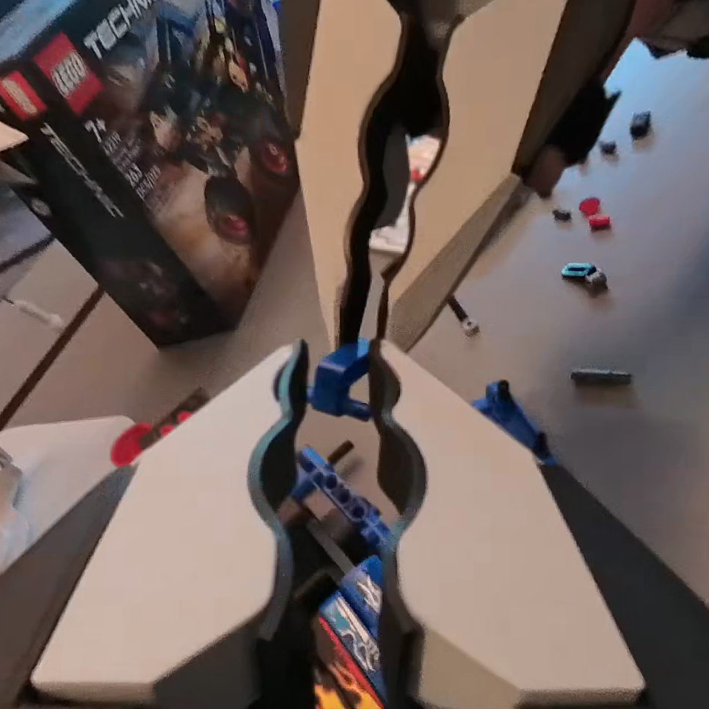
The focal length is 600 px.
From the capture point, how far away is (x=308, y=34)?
0.172 metres

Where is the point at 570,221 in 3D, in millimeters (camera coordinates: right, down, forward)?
(120, -72, 344)

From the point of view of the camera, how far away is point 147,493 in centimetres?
8.7

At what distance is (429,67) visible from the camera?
182 mm

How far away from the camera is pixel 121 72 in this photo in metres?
0.347

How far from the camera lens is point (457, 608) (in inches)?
2.72

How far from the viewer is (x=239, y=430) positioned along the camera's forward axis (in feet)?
0.330

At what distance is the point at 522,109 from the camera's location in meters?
0.153

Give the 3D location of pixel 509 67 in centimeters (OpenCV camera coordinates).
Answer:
(3.7, -6.9, 15.4)

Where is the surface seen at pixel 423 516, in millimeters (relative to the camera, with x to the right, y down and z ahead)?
(10, 24, 83)

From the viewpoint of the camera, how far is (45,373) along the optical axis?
49.0cm

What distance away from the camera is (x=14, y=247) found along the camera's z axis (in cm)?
307.0
